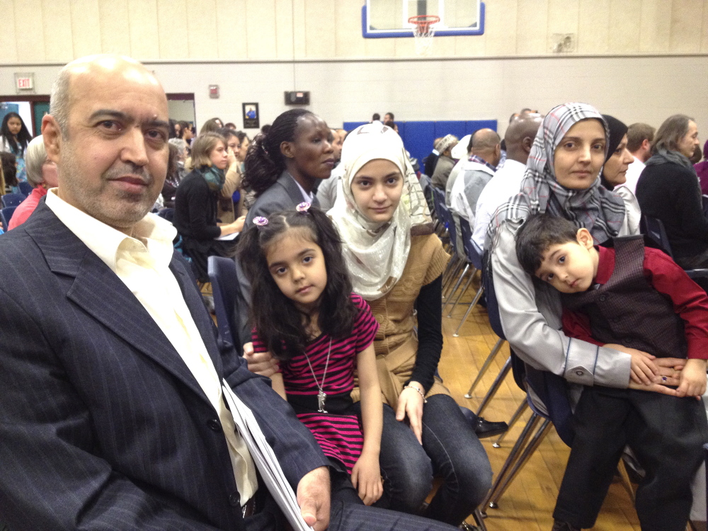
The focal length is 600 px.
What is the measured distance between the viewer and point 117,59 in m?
1.10

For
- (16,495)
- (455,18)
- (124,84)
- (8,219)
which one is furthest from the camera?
(455,18)

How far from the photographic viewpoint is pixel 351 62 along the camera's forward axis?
11336 millimetres

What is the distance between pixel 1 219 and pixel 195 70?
27.9 ft

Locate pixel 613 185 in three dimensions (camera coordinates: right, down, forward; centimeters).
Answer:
(128, -40, 293)

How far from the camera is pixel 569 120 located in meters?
1.97

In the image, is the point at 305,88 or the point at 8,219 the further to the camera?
the point at 305,88

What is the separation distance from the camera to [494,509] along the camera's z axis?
229 cm

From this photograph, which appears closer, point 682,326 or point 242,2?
point 682,326

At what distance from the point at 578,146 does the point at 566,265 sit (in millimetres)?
469

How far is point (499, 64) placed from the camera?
11.2 meters

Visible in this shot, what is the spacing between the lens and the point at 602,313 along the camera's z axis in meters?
1.80

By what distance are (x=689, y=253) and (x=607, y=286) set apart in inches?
101

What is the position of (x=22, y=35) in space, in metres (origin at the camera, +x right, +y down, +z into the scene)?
(-6.35, -4.40, 11.40)

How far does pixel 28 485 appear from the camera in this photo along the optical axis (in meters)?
0.88

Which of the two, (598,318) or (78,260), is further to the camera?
(598,318)

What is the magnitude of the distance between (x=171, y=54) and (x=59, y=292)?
11.5m

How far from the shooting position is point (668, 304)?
5.75 feet

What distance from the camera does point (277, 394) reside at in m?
1.44

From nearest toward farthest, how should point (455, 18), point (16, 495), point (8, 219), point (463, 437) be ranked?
point (16, 495), point (463, 437), point (8, 219), point (455, 18)

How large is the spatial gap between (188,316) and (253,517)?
436mm

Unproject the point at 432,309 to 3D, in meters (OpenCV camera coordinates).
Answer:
(0.27, 0.15, 2.04)

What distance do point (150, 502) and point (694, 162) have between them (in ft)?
19.8
